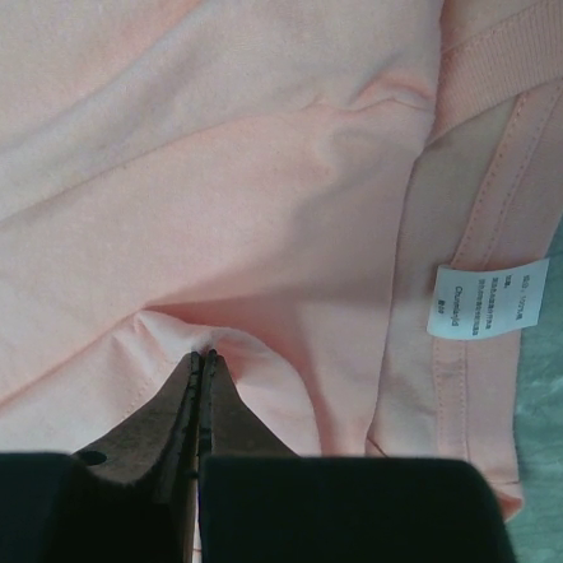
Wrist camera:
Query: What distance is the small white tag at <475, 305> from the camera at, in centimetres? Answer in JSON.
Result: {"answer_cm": 16.3}
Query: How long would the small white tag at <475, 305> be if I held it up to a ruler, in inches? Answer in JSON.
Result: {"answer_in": 1.4}
